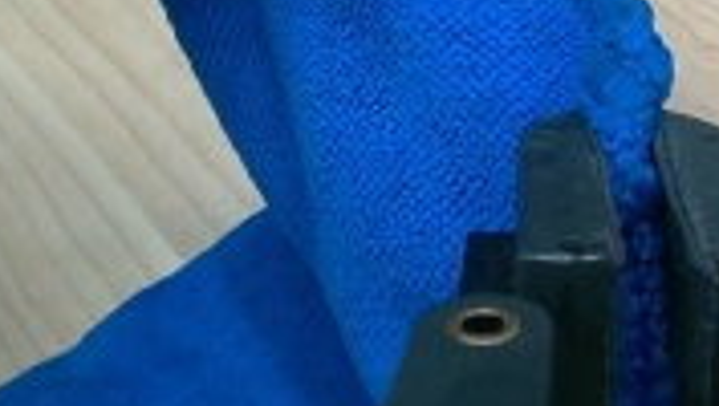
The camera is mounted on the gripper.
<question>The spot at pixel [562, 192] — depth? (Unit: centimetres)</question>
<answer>8.2cm</answer>
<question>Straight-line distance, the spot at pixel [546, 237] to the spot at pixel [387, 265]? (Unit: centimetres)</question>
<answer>4.9cm</answer>
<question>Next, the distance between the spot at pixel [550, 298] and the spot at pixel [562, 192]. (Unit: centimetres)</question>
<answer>1.3cm</answer>
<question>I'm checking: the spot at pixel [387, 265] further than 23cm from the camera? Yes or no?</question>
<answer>no</answer>
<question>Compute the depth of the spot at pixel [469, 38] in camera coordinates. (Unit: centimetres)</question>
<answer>12.0cm</answer>
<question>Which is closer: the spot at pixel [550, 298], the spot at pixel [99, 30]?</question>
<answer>the spot at pixel [550, 298]</answer>
